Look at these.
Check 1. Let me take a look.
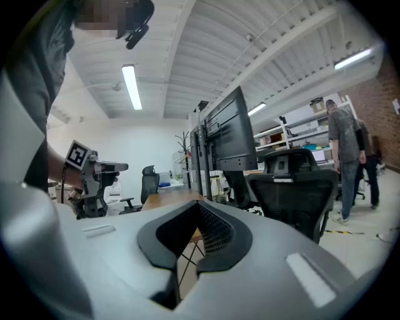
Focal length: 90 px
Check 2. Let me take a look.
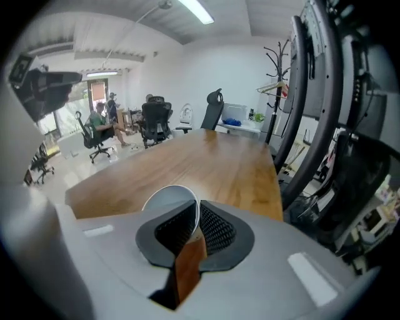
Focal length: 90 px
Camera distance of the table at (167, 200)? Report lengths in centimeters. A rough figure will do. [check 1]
88 centimetres.
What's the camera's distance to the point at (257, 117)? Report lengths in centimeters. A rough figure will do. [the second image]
93 centimetres.
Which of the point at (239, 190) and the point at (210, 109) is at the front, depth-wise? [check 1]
The point at (239, 190).
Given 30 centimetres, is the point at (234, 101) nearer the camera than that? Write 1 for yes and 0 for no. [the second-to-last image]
0
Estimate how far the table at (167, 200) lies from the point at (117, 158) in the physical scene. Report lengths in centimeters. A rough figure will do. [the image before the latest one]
223 centimetres.
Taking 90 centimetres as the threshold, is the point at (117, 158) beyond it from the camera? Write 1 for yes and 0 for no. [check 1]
1
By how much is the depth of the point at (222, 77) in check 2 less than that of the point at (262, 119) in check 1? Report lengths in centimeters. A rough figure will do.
106 centimetres.
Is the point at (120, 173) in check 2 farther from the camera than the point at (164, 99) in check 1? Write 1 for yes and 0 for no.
0
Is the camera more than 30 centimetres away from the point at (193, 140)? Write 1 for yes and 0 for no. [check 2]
1
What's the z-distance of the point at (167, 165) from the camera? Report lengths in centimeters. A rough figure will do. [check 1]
259 centimetres.
